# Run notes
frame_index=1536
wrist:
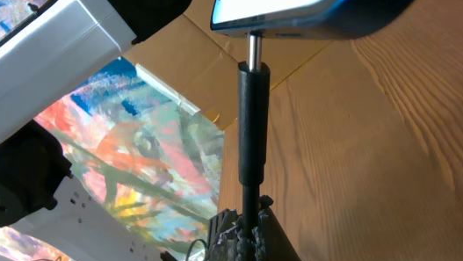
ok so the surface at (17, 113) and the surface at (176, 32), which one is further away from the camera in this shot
surface at (176, 32)
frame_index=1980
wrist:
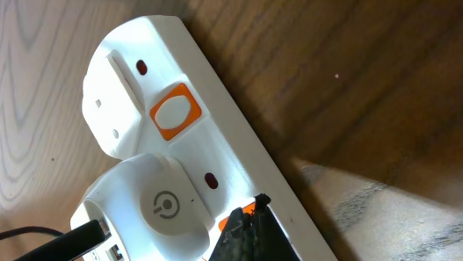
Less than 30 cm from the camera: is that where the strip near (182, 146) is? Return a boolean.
true
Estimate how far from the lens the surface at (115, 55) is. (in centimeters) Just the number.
12.4
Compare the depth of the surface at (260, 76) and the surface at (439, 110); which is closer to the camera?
surface at (439, 110)
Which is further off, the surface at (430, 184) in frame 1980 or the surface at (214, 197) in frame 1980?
surface at (214, 197) in frame 1980
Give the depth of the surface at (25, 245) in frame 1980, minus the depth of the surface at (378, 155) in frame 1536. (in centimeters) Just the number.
12.1
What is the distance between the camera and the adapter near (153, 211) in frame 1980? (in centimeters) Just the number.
9.2
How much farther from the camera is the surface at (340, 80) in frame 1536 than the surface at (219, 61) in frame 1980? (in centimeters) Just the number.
49.0
